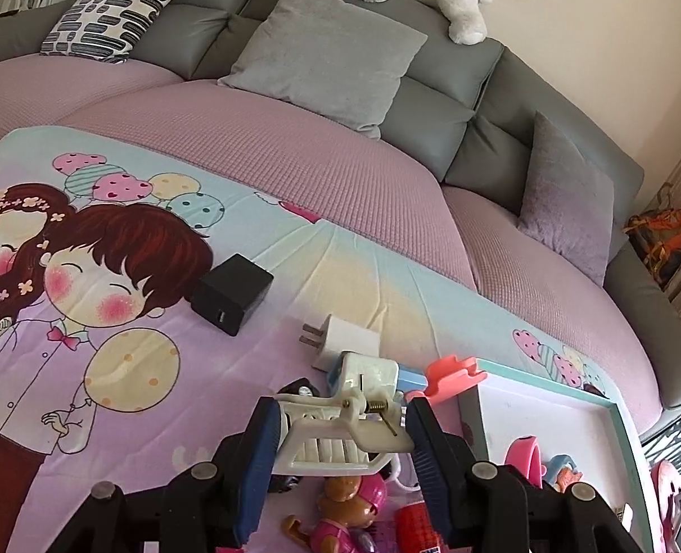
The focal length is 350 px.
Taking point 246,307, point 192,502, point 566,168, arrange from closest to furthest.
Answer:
point 192,502 → point 246,307 → point 566,168

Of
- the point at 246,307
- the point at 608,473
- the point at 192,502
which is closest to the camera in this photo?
the point at 192,502

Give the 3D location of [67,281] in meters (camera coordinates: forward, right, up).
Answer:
(0.195, -0.199, 0.003)

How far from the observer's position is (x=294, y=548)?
0.143m

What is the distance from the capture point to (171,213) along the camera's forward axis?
11.52 inches

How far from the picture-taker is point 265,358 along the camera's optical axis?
0.231m

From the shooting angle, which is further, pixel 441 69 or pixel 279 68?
pixel 441 69

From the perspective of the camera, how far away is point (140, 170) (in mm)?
324

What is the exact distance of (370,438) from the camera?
102 mm

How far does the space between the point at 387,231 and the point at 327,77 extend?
0.467m

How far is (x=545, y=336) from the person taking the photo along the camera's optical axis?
1.462 ft

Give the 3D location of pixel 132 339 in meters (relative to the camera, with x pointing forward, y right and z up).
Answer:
(0.196, -0.137, -0.038)

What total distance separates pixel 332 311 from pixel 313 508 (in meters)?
0.164

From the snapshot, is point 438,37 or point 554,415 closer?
point 554,415

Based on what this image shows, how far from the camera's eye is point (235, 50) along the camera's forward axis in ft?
2.605

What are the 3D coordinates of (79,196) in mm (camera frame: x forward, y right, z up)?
(252, -244, 84)

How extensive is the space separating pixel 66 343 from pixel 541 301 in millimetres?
655

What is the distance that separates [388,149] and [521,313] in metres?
0.485

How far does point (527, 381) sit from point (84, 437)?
14.56 inches

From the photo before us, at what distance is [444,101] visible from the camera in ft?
2.891

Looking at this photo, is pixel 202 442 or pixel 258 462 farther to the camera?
pixel 202 442

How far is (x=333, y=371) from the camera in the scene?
0.227 m

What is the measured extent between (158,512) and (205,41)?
110.4 centimetres
